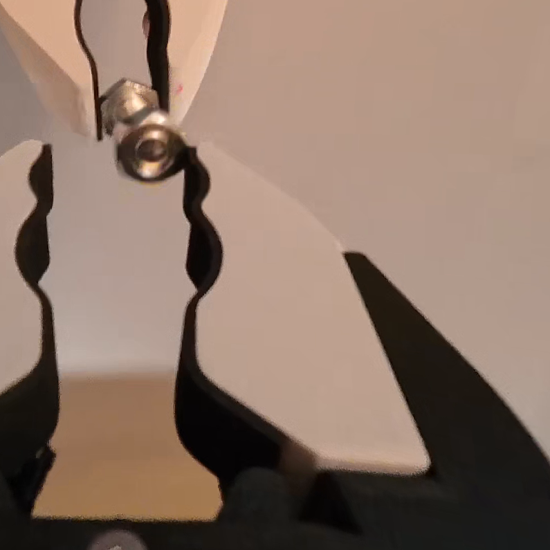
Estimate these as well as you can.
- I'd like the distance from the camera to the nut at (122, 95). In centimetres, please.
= 14
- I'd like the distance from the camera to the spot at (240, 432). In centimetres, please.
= 7
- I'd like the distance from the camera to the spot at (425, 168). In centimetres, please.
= 36
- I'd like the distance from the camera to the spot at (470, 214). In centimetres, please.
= 38
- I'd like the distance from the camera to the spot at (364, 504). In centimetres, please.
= 7
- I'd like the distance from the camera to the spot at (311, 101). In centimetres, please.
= 31
